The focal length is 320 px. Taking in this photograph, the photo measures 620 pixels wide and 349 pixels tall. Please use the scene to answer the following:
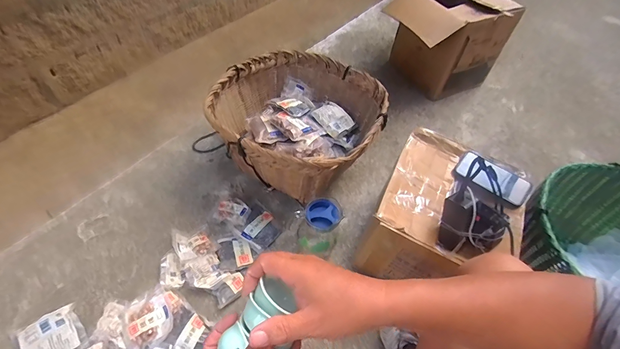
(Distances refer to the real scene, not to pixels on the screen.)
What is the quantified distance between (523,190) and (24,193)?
80.37 inches

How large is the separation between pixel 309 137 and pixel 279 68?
12.06 inches

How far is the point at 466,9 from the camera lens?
1.291m

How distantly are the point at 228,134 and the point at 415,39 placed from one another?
0.925m

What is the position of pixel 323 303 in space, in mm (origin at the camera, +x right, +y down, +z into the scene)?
(13, 126, 312)

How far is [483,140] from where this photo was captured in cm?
135.4

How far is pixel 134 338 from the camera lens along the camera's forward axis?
76.9 cm

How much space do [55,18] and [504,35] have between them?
2.107 metres

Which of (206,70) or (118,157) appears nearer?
(118,157)

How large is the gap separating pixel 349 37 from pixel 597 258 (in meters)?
1.378

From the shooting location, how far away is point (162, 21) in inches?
81.11

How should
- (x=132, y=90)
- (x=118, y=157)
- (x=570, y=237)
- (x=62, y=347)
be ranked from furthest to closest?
(x=132, y=90) → (x=118, y=157) → (x=570, y=237) → (x=62, y=347)

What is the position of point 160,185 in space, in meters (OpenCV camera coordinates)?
(-0.491, 0.035, 1.049)

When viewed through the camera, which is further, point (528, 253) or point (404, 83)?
point (404, 83)

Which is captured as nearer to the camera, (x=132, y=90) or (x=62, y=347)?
(x=62, y=347)

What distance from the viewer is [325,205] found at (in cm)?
84.4

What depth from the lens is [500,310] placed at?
315 mm

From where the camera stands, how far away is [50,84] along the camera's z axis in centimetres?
174.4

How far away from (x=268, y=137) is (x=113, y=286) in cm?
59.3

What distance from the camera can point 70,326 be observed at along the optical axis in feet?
2.519

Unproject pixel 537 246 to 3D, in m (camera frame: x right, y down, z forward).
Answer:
(0.518, 0.165, 0.725)

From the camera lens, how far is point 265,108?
1.177m

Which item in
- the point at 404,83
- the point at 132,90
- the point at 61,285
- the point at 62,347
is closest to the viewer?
the point at 62,347
